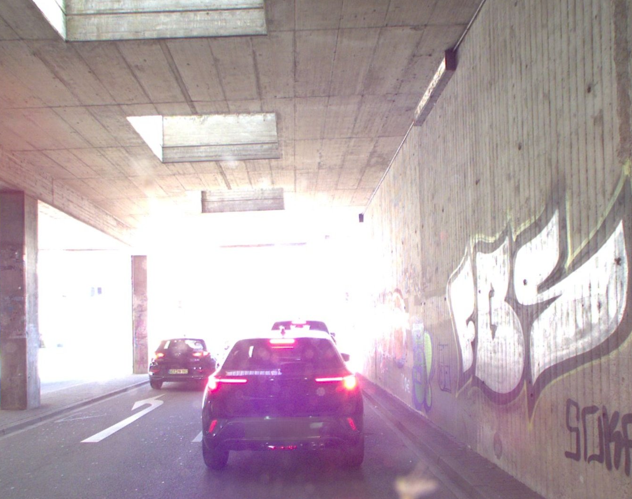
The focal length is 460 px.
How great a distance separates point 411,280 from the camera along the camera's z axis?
322 inches

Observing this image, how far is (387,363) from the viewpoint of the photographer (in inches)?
404

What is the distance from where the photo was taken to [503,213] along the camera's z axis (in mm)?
4701

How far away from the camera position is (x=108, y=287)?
47.1 metres

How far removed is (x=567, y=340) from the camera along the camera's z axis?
11.5 ft

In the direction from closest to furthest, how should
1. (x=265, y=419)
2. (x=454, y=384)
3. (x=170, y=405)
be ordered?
(x=265, y=419) < (x=454, y=384) < (x=170, y=405)

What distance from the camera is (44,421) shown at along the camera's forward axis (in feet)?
23.6

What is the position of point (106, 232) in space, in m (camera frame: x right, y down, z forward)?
(-5.63, -0.40, 12.31)

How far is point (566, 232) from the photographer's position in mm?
3569

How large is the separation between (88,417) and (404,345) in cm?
593

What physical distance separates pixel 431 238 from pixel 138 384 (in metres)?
9.32

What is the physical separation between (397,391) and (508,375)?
5079 millimetres

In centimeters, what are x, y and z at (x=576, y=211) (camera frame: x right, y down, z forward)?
(188, -24, 349)

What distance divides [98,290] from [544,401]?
2131 inches

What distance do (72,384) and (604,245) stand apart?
1406 cm

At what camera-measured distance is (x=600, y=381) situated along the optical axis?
10.1 ft

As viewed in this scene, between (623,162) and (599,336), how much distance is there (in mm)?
1110

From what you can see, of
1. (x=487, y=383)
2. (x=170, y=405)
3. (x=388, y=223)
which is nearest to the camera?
(x=487, y=383)

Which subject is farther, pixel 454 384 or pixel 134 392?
pixel 134 392

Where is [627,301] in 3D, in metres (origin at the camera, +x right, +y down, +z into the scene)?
(1.93, 0.34, 2.91)

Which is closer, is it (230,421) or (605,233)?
(605,233)

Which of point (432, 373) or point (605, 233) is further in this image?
point (432, 373)

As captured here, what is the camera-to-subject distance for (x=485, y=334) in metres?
4.97
